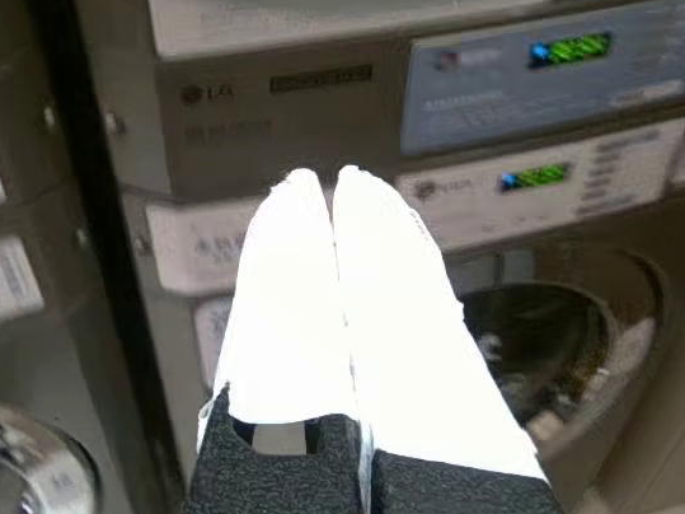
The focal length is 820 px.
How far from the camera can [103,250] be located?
2.478 ft

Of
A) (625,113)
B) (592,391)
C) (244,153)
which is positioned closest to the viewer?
(244,153)

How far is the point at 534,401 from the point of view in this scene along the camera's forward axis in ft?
3.769

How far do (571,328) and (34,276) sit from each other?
65.1cm

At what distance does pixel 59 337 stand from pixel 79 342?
0.079ft

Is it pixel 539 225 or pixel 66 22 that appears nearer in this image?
pixel 66 22

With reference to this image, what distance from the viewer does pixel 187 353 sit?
2.697 ft

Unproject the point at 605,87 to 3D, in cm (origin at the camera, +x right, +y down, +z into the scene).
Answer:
(21.3, -13.9, 70.3)

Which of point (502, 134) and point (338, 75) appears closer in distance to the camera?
point (338, 75)

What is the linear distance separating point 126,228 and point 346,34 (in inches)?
11.90

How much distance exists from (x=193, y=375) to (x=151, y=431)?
19.7 centimetres

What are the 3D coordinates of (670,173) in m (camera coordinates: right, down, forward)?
(0.312, -0.081, 0.834)

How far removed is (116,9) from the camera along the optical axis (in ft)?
1.720

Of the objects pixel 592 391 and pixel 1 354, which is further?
pixel 592 391

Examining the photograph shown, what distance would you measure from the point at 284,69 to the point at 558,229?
1.198 ft

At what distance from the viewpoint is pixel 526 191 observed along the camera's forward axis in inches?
30.25

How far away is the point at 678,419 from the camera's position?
133.1 centimetres

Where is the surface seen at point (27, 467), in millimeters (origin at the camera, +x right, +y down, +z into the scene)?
(-344, 229, 890)

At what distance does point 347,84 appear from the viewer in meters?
0.612

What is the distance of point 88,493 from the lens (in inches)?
38.36

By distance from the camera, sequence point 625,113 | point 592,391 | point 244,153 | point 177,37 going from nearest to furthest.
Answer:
point 177,37 → point 244,153 → point 625,113 → point 592,391

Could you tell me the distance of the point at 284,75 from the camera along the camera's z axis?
0.590 metres

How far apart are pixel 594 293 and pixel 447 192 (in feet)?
1.073
